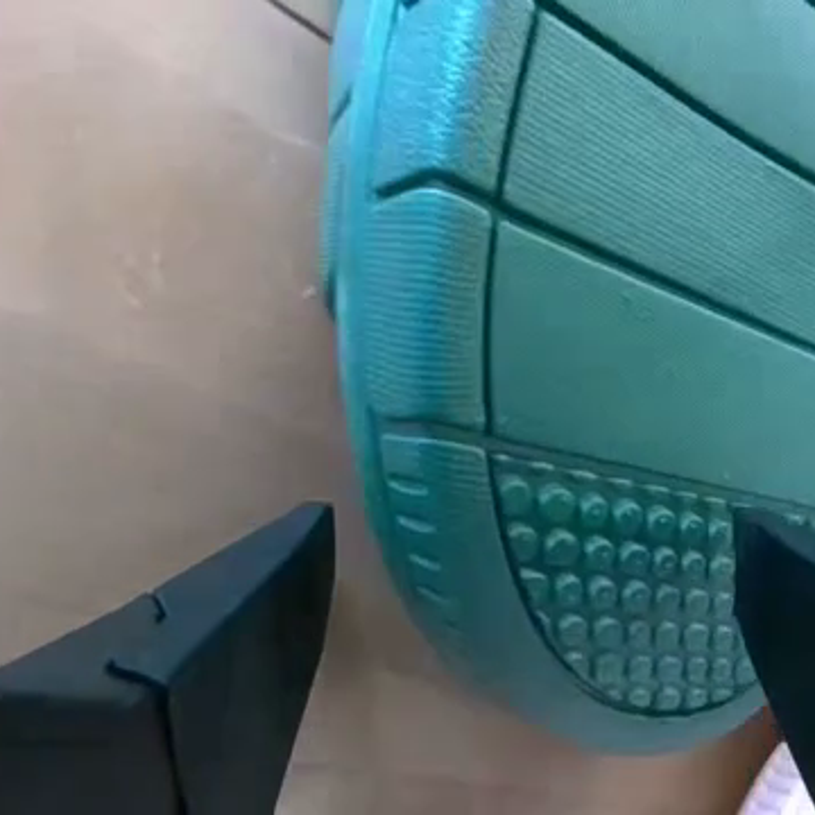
<question>Do I correct left or right to get aligned with the green slide at pixel (657, 340)? Reply in plain English.</question>
<answer>In the photo, the green slide at pixel (657, 340) is found to the right of the gripper.</answer>
